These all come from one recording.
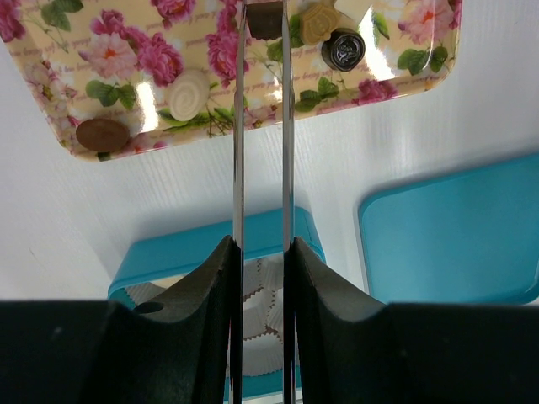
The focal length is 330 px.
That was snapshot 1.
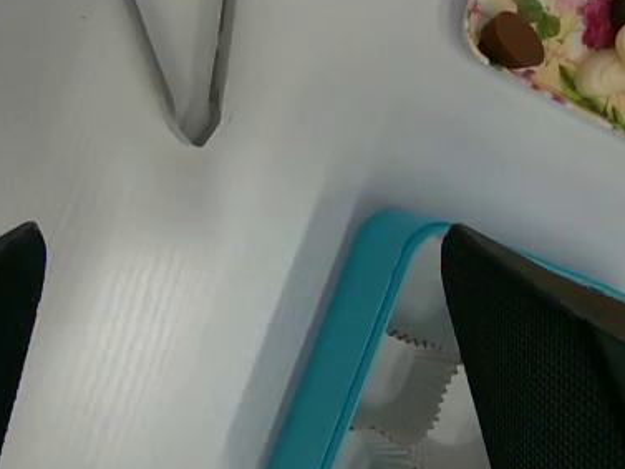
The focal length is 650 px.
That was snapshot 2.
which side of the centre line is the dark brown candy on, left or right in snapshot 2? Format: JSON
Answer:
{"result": "right"}
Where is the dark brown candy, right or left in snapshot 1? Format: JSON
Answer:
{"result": "left"}
